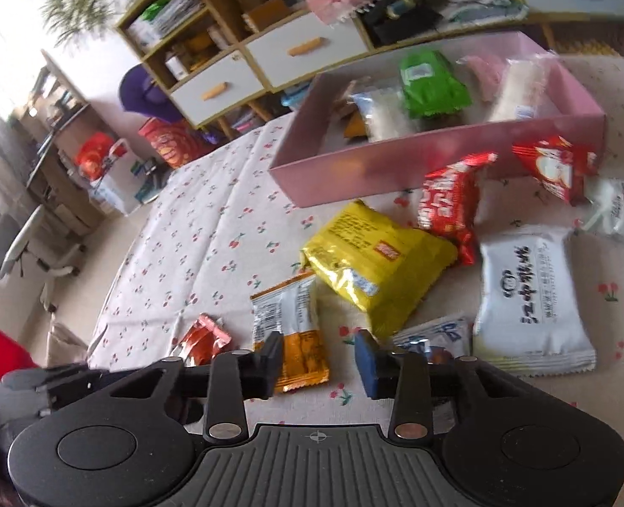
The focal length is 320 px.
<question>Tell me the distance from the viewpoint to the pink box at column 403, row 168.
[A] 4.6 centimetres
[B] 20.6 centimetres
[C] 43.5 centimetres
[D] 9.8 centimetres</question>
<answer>[B]</answer>
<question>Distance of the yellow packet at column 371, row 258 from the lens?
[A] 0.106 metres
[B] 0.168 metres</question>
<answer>[B]</answer>
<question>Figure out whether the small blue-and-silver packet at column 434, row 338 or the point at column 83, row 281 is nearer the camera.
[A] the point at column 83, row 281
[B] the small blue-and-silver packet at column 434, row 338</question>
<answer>[B]</answer>
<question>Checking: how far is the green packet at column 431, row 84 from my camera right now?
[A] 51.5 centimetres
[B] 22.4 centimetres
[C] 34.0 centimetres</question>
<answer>[B]</answer>
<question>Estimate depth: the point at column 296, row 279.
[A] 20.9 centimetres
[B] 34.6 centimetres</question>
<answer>[A]</answer>
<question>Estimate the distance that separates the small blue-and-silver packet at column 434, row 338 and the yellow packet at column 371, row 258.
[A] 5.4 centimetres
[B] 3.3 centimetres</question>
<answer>[A]</answer>
